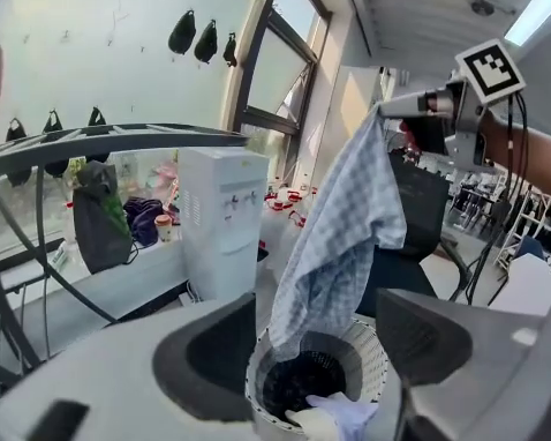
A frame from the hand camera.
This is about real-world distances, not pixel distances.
Prompt: What is the Euclidean distance between point [208, 180] and point [451, 103]? A rough figure will do.
Response: It comes to 66 centimetres.

Prompt: How far is point [288, 221] located from point [265, 247]? A rough figure will do.
Response: Looks like 28 centimetres.

Prompt: Estimate the distance from the camera to point [451, 103]. A rough figure will do.
Response: Approximately 11 centimetres.

Prompt: Estimate the distance from the camera to point [368, 359]. A rough figure will do.
Response: Approximately 49 centimetres.

